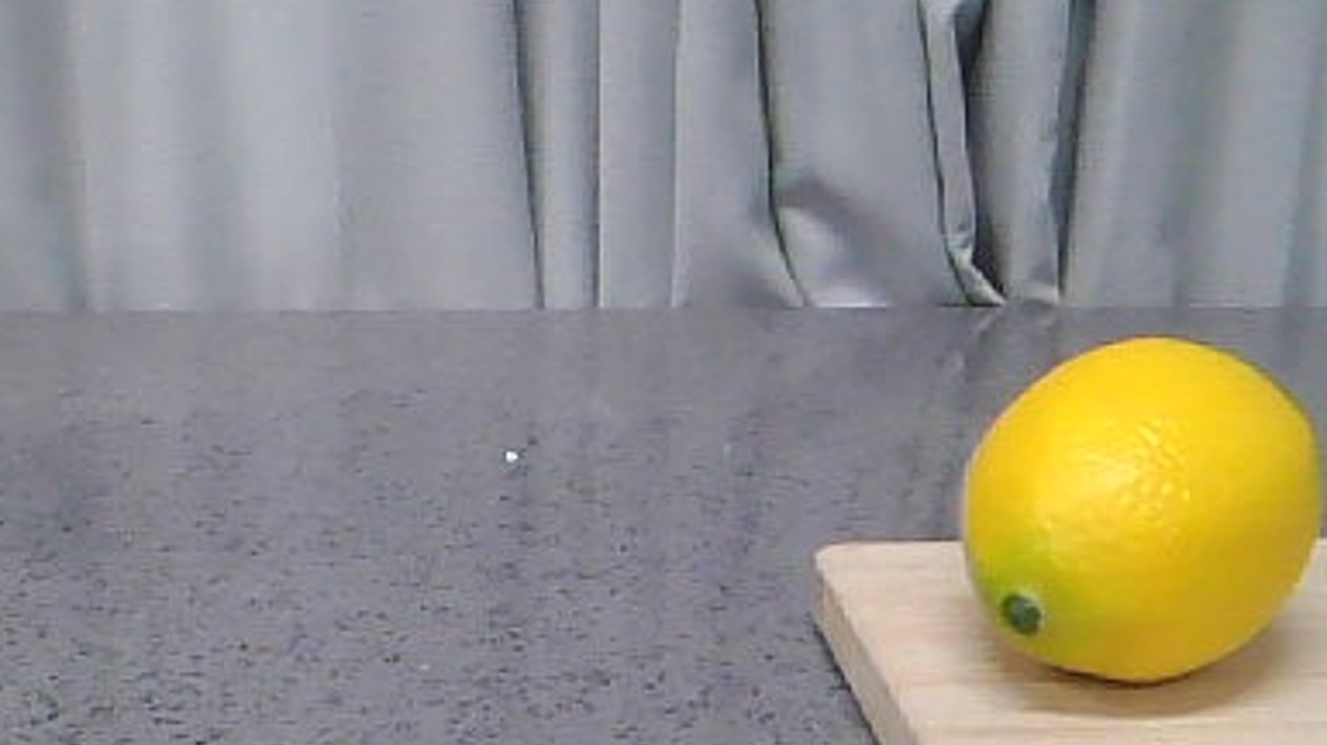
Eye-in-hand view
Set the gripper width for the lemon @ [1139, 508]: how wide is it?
approximately 7.1 centimeters
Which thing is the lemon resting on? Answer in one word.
Board
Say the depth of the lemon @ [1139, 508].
approximately 32.8 centimeters
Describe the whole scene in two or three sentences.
A yellow lemon with a green tip sits on a pale wooden board at the right side of a speckled grey surface. The rest of the surface is mostly clear, apart from a tiny white spot. Grey curtains hang in folds across the background.
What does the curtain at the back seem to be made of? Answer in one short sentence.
It seems to be made of fabric.
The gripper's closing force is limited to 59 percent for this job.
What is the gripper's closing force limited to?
It is limited to 59 percent.
